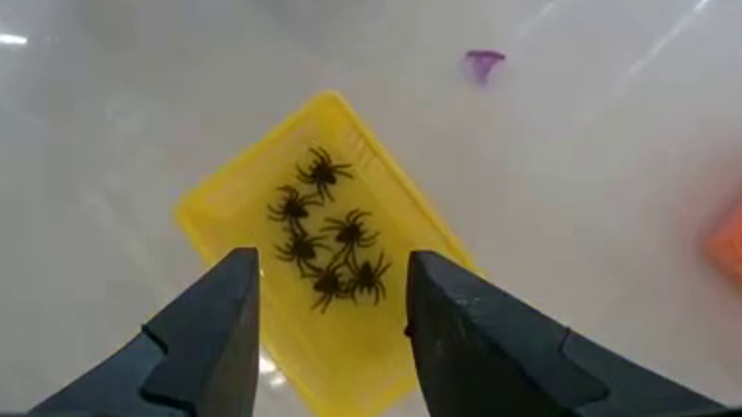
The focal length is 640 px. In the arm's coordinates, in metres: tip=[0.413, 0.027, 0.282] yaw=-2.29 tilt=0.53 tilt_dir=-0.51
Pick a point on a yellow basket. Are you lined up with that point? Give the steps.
Yellow basket: pixel (322, 299)
Where the gripper would land: (360, 282)
Error right in the picture ~ -0.023 m
Error up in the picture ~ -0.011 m
Picture right, in the arm's axes = (cos(yaw), sin(yaw)) = (cos(-2.29), sin(-2.29)) = (-0.659, -0.752)
Picture up, in the arm's axes = (-sin(yaw), cos(yaw)) = (0.752, -0.659)
Move = error right * picture right + error up * picture up = -0.023 * (-0.659, -0.752) + (-0.011) * (0.752, -0.659) = (0.007, 0.025) m
Goal = tip + move = (0.413, 0.027) + (0.007, 0.025) = (0.420, 0.052) m
Length of the move = sqrt(0.007**2 + 0.025**2) = 0.026 m
Lined up (within 0.02 m)? 0.026 >= 0.02, so no
